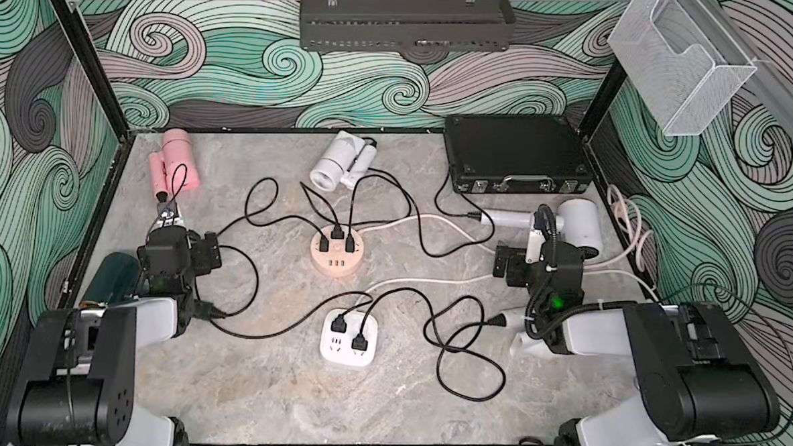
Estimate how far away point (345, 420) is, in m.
0.80
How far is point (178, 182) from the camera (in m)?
1.10
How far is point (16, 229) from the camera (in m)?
0.87
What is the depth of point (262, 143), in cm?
121.5
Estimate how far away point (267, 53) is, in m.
1.11
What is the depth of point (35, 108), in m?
0.92
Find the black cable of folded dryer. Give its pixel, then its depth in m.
(337, 232), 0.990 m
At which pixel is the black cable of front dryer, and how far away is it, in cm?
(501, 319), 89.1 cm
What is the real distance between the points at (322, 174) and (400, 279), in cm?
28.2
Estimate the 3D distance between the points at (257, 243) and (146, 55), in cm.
50.0
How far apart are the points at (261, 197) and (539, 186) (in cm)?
62.1
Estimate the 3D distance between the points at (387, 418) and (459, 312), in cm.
23.8
